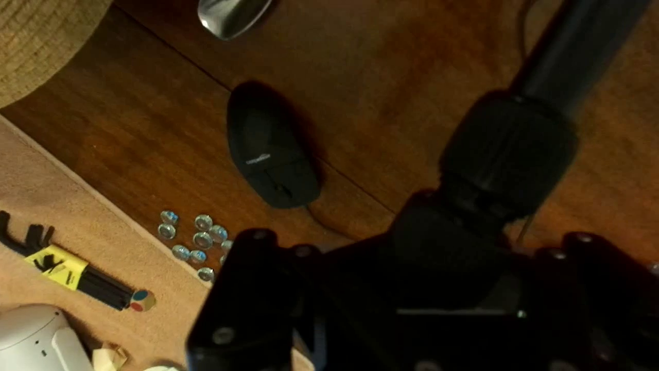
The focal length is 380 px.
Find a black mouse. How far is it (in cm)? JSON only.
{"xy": [273, 150], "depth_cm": 27.7}
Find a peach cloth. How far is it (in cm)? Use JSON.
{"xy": [103, 237], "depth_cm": 42.2}
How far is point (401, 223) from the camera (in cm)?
11.0
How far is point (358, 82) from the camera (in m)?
0.27
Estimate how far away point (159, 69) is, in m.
0.30
